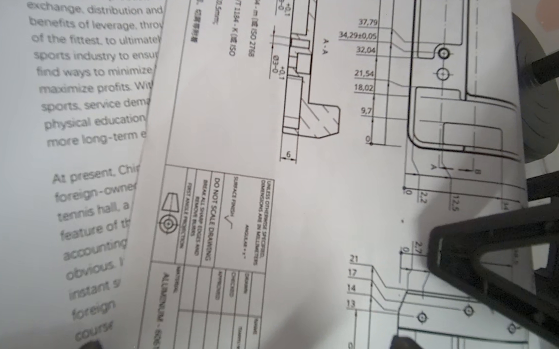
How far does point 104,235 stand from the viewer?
9.7 cm

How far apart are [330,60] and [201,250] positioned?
8.2 centimetres

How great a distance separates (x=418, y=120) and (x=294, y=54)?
2.08 inches

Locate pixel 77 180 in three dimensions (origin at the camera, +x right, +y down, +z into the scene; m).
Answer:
(-0.062, 0.002, 0.095)

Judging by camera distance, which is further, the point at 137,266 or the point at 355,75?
the point at 355,75

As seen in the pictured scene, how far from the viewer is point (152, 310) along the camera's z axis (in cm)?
9.9

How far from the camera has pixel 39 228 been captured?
8.8 centimetres

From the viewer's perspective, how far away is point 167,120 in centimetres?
11.2

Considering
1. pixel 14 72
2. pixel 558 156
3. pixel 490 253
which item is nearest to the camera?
pixel 14 72

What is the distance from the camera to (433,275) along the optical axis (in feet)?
0.404

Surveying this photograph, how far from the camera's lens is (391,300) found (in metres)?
0.121

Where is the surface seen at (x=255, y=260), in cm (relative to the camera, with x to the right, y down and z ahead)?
(-0.9, 2.7, 11.0)

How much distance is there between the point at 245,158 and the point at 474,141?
0.279 feet

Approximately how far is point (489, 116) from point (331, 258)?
7.9 cm

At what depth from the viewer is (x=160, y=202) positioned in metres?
0.106

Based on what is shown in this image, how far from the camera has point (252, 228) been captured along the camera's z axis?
4.41 inches

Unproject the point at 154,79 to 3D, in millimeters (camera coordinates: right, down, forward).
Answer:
(-45, -32, 114)

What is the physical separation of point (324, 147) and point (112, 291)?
8.4cm

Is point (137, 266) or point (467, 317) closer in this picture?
point (137, 266)

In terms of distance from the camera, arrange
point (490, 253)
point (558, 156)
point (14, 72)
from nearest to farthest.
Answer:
point (14, 72) < point (490, 253) < point (558, 156)

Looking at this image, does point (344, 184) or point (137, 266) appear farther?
point (344, 184)

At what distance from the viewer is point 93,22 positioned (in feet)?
0.351

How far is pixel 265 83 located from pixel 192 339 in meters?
0.086
